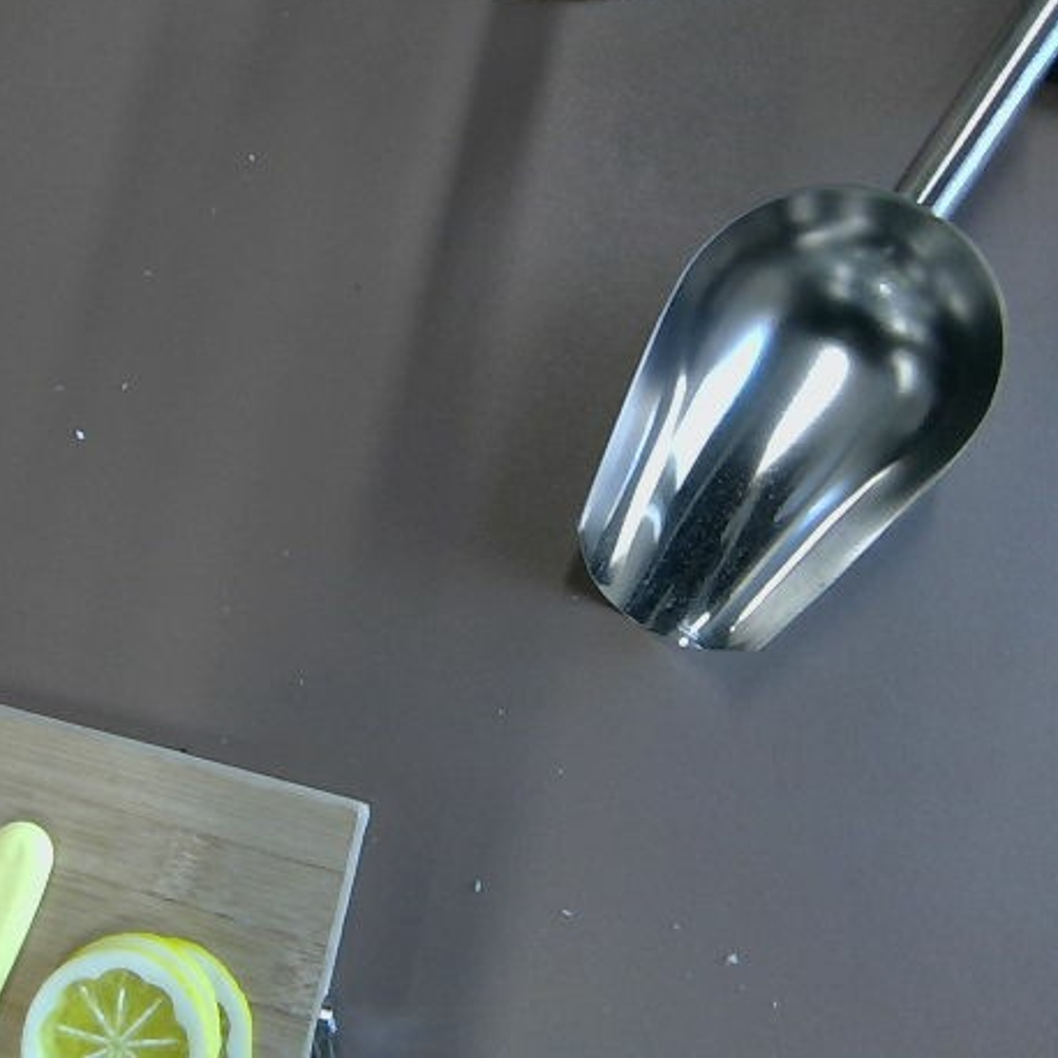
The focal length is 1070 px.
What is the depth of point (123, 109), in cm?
40.3
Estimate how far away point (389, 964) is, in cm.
34.3
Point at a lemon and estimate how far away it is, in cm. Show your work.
Location: (118, 1001)
Edges: (35, 996), (213, 996)
Apparent span = 213 - 35 = 178 px
Actual span ≈ 5.5 cm
Distance = focal length * actual span / apparent span = 1070 * 5.5 / 178 = 33.1 cm
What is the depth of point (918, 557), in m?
0.346
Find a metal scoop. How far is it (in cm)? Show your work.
Location: (818, 370)
Edges: (784, 196), (990, 402)
Apparent span = sqrt((990 - 784)^2 + (402 - 196)^2) = 291 px
Actual span ≈ 8.5 cm
Distance = focal length * actual span / apparent span = 1070 * 8.5 / 291 = 31.3 cm
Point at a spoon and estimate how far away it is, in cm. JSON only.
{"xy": [17, 860], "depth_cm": 33.7}
